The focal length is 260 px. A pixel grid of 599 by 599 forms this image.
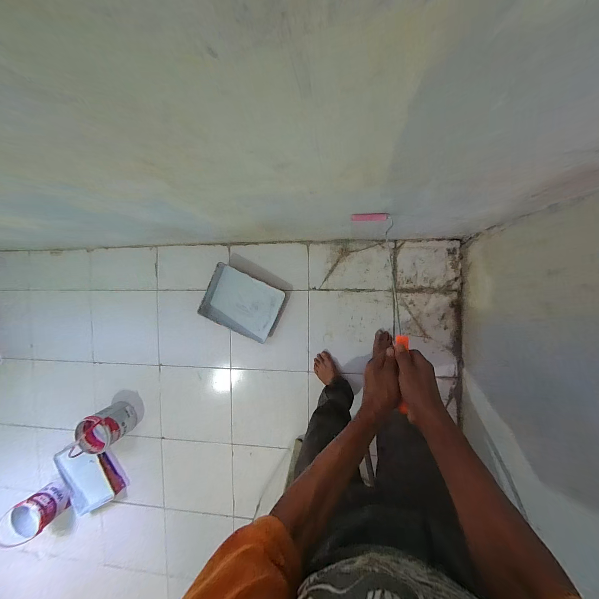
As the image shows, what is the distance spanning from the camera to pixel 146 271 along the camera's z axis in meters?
1.556

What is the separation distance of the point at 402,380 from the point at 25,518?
2107 millimetres

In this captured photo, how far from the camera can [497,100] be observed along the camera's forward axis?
30.6 centimetres

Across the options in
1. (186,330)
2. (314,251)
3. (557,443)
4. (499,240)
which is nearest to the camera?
(557,443)

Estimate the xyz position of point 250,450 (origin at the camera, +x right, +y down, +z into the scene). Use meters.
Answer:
(-0.262, 0.798, 1.351)

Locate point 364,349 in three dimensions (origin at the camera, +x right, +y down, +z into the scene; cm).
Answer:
(30.6, 23.7, 120.5)

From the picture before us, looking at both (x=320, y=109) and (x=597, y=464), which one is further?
(x=597, y=464)

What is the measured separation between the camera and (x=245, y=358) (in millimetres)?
1320

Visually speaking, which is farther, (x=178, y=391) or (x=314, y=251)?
(x=178, y=391)

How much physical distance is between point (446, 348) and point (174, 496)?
1679mm

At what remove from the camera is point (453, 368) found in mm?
1192

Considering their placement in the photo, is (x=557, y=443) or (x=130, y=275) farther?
(x=130, y=275)

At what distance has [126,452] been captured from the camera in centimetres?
143.9

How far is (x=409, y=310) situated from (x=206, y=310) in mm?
984

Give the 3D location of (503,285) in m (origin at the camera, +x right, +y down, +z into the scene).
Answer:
(0.703, -0.049, 0.878)

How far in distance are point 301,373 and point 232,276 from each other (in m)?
0.592

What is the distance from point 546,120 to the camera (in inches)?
13.31

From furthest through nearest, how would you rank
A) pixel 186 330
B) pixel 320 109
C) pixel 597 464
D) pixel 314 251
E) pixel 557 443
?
pixel 186 330 → pixel 314 251 → pixel 557 443 → pixel 597 464 → pixel 320 109

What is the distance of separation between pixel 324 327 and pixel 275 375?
36.3 cm

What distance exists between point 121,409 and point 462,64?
1.735m

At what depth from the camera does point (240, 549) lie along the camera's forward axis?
0.311 m

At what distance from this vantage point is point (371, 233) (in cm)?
115.7

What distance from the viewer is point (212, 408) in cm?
139.7
